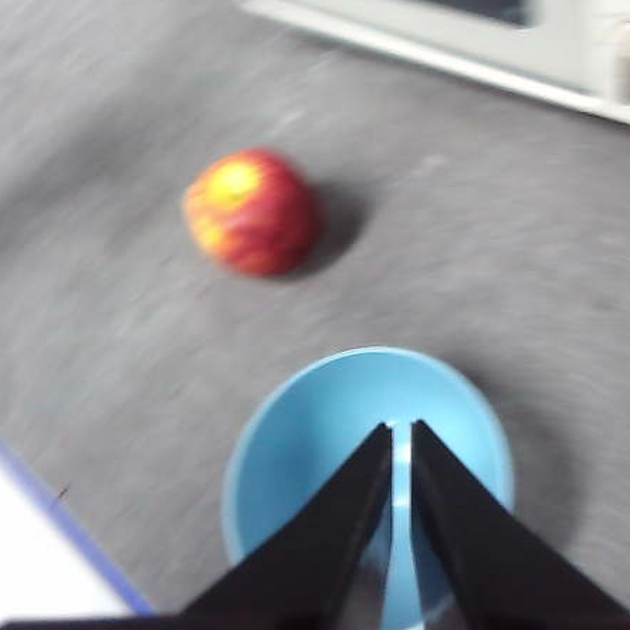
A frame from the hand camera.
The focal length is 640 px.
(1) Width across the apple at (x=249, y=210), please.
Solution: It's about 6.9 centimetres across.
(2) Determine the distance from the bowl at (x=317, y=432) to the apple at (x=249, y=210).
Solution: Approximately 12.7 centimetres.
